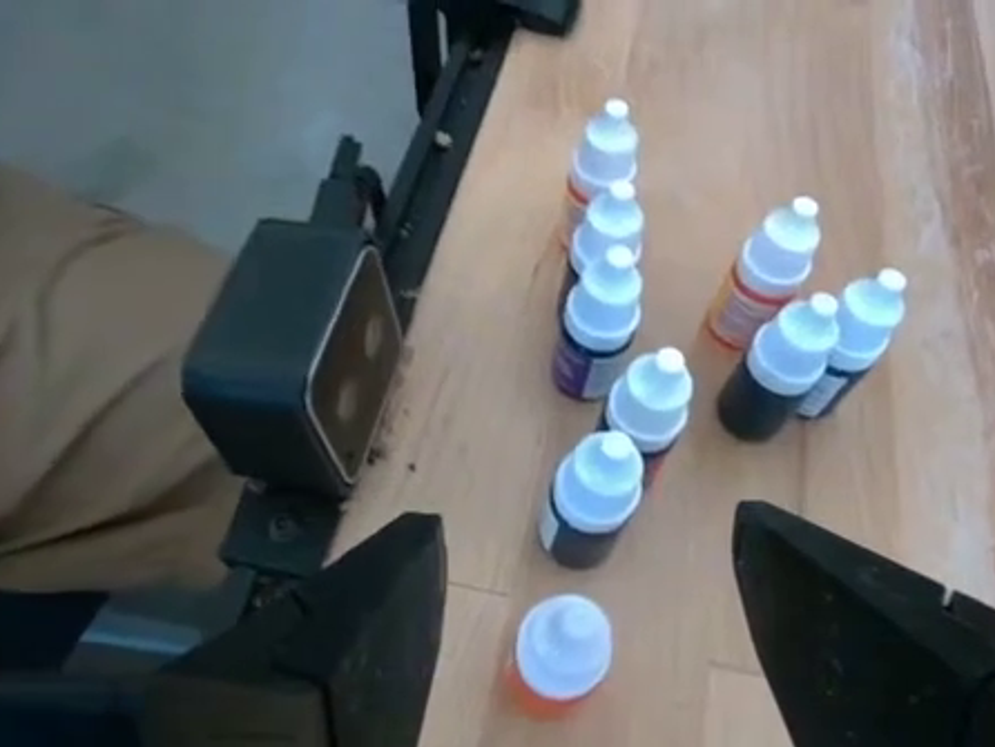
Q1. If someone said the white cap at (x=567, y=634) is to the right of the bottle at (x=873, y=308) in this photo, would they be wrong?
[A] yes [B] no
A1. [A]

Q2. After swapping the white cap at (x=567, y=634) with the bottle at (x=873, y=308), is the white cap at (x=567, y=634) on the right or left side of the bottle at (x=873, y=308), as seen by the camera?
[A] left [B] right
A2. [B]

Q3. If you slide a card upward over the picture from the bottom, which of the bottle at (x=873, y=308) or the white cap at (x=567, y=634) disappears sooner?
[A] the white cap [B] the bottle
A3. [A]

